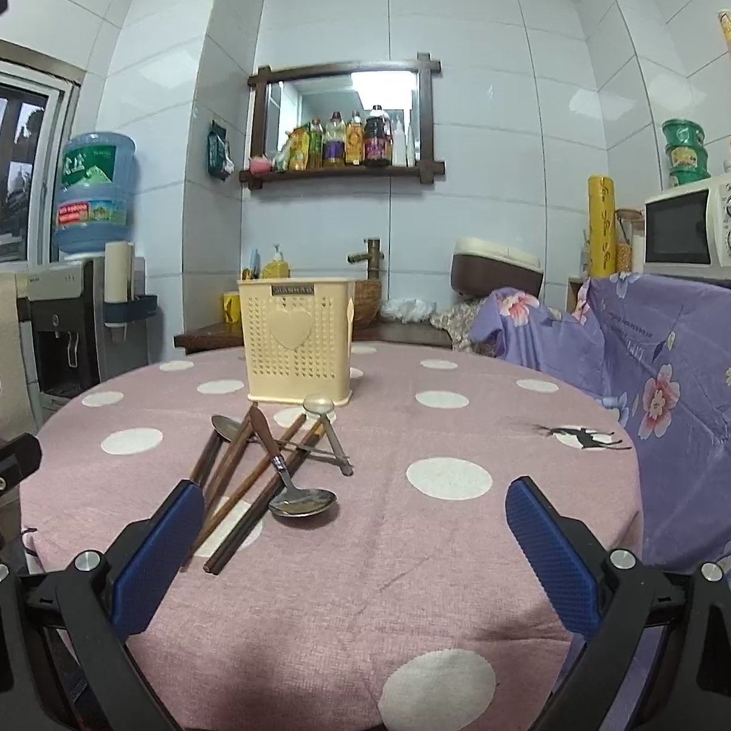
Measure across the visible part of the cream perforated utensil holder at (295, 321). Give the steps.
True size ≈ 13.3 cm
Opposite edges: (244, 342), (350, 342)
Size in pixels = 350 − 244 = 106 px
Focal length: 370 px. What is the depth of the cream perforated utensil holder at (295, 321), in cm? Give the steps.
Distance from the camera = focal length × true size / size in pixels = 370 × 13.3 / 106 = 46.4 cm
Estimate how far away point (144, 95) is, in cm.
87.9
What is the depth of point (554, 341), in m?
0.810
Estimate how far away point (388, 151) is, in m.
1.107
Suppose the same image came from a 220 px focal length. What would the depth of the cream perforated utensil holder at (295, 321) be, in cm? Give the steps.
Distance from the camera = focal length × true size / size in pixels = 220 × 13.3 / 106 = 27.6 cm
